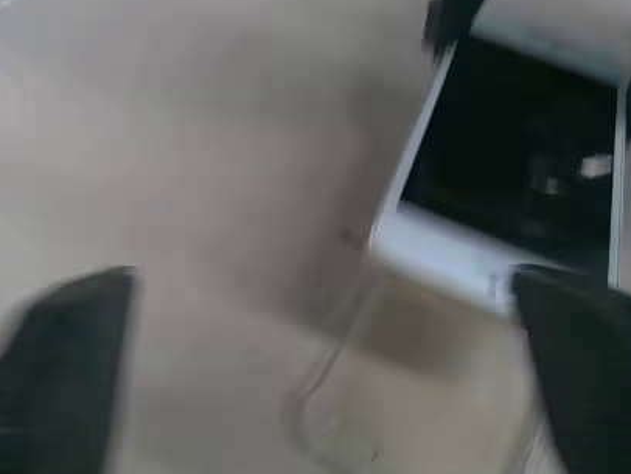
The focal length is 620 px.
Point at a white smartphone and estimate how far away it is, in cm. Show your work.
Location: (508, 181)
Endpoints: (412, 133), (621, 214)
Apparent size = sqrt((621 - 412)**2 + (214 - 133)**2) = 224 px
Real size ~ 6.1 cm
Depth = focal length * real size / apparent size = 620 * 6.1 / 224 = 16.9 cm
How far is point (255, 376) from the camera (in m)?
0.162
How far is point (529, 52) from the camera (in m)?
0.199
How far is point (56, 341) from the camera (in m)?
0.073
